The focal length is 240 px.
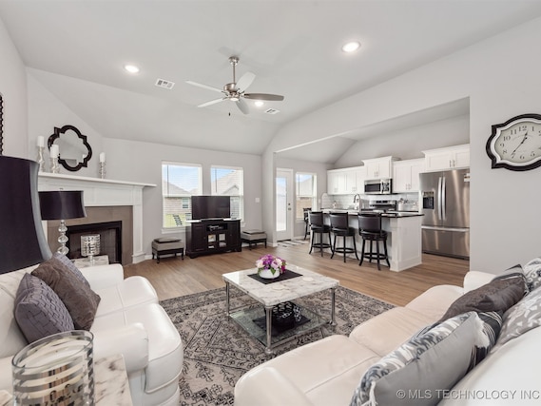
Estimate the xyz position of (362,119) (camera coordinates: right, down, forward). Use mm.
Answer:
(1481, -1352, 3832)

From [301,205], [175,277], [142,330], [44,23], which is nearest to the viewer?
[142,330]

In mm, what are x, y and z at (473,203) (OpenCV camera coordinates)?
(2356, -2, 2796)

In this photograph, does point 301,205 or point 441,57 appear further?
point 301,205

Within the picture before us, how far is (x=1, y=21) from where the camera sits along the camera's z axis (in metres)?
2.19

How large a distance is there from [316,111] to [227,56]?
2.32 meters

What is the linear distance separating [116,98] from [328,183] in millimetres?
6350

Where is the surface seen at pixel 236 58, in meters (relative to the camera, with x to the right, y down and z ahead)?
(-0.42, -1.75, 2.84)

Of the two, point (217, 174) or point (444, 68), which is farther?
point (217, 174)

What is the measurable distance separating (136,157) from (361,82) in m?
4.55

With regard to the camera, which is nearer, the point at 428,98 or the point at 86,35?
the point at 86,35

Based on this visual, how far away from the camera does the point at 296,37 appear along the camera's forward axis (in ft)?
8.28

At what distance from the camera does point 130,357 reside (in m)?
1.10

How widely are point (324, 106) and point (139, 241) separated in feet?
14.9

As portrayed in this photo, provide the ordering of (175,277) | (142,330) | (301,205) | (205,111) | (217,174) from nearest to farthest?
(142,330) → (175,277) → (205,111) → (217,174) → (301,205)

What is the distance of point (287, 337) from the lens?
211 centimetres

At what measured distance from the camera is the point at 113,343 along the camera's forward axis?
43.5 inches

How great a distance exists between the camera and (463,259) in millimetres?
4873

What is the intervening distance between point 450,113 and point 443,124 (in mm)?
433

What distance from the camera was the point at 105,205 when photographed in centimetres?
396

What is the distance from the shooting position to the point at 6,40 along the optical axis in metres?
2.34

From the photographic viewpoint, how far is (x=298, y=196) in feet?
25.1

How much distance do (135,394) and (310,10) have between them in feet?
10.1
